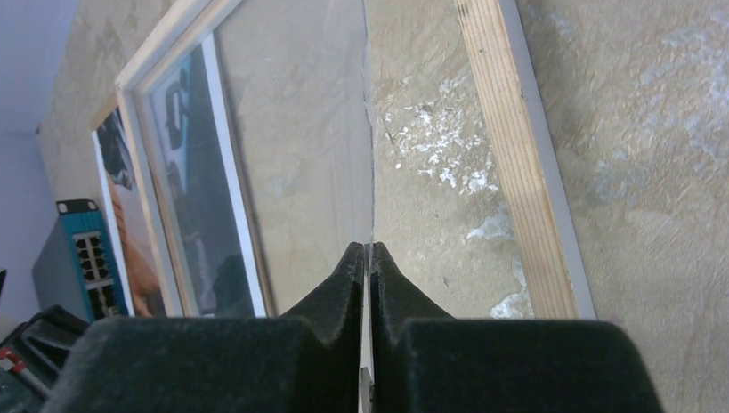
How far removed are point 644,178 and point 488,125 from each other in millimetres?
55

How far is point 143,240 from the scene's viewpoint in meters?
0.41

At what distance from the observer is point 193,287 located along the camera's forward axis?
0.35 metres

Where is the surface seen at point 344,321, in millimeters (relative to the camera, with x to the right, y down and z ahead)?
(-4, 22, 74)

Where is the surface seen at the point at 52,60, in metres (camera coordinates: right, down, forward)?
(-0.465, -0.217, 0.580)

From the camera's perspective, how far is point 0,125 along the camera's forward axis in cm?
68.6

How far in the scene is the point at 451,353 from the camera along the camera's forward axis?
3.2 centimetres

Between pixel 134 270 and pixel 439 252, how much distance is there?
394mm

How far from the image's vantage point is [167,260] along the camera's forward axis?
374 mm

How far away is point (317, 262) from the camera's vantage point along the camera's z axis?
24.0 cm

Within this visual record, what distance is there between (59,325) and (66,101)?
385 mm

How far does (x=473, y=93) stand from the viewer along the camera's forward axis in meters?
0.16

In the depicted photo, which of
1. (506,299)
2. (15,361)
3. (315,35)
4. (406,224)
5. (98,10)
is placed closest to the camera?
(506,299)

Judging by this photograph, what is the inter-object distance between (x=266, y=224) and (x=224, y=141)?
70mm

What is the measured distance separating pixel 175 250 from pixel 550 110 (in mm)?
340

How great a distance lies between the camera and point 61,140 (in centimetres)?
59.6

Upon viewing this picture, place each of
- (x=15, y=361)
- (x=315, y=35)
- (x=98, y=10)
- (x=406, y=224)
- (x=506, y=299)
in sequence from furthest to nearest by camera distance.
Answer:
1. (x=98, y=10)
2. (x=15, y=361)
3. (x=315, y=35)
4. (x=406, y=224)
5. (x=506, y=299)

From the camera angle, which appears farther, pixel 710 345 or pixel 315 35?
pixel 315 35

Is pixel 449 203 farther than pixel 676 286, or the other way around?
pixel 449 203

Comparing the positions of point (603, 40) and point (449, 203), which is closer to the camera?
point (603, 40)

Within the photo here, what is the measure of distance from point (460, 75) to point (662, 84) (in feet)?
0.23

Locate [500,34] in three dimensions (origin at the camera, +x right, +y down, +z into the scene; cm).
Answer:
(4.7, -5.9, 13.2)

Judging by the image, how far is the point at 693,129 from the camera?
0.12 metres
